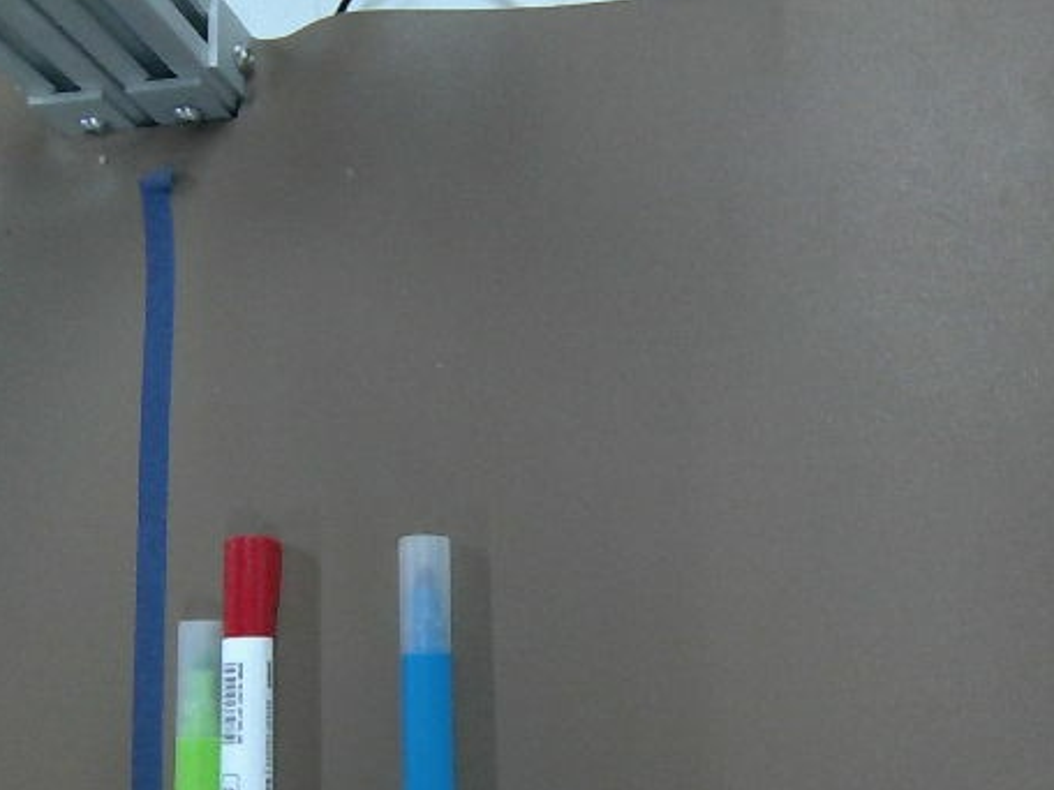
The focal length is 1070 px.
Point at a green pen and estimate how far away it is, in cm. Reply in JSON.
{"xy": [197, 781], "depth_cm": 31.9}
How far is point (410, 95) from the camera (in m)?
0.35
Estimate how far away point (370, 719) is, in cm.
32.7
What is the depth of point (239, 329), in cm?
35.1
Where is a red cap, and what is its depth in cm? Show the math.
Location: (255, 555)
Edges: (250, 637), (253, 537)
Size in pixels = √((253 - 250)² + (637 - 537)²) = 100 px
Real size ≈ 3.0 cm
Distance = focal length · real size / size in pixels = 1070 · 3.0 / 100 = 32.1 cm
